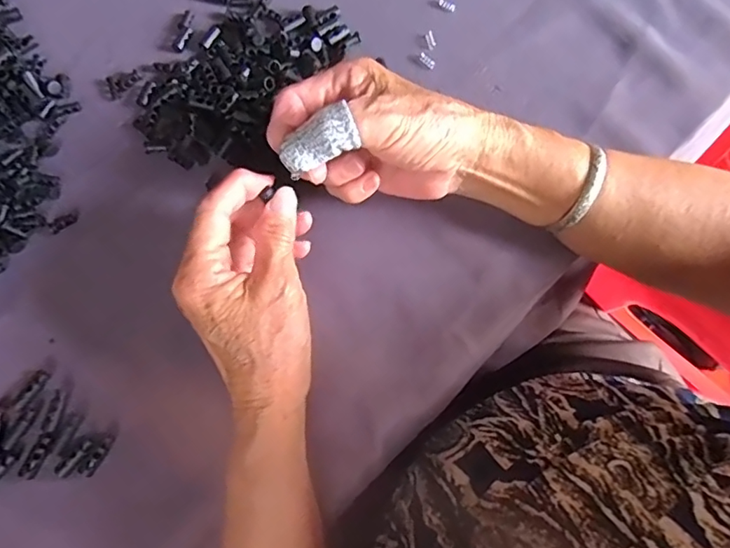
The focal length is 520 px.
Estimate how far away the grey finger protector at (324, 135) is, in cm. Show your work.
Edge pixels: (279, 159), (355, 121)
Actual span ~ 4.4 cm
Apparent span = sqrt((355 - 279)**2 + (159 - 121)**2) = 85 px
Depth = focal length * actual span / apparent span = 520 * 4.4 / 85 = 26.9 cm
